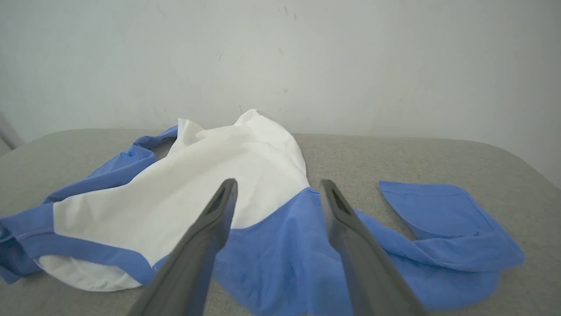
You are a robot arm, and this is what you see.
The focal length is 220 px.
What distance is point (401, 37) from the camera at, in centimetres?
42.5 cm.
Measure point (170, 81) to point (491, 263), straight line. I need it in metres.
0.680 m.
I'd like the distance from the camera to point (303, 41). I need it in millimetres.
461 mm.
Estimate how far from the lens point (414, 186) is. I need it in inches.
10.7 in.
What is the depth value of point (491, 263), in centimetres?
16.8 cm.
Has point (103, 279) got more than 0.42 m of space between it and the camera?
No.
